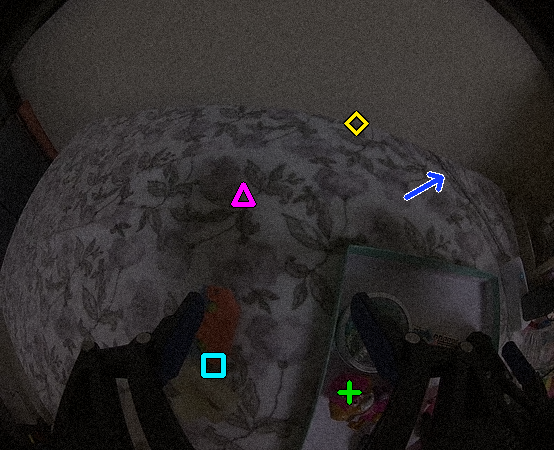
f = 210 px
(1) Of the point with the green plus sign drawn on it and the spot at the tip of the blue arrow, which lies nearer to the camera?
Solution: the point with the green plus sign drawn on it
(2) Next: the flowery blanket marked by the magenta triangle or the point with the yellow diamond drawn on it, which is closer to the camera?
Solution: the flowery blanket marked by the magenta triangle
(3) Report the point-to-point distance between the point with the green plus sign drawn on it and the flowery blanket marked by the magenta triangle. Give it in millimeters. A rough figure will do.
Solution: 233 millimeters
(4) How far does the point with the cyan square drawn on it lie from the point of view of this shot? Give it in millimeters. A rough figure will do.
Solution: 169 millimeters
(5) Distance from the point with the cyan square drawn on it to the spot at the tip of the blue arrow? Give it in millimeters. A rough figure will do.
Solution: 409 millimeters
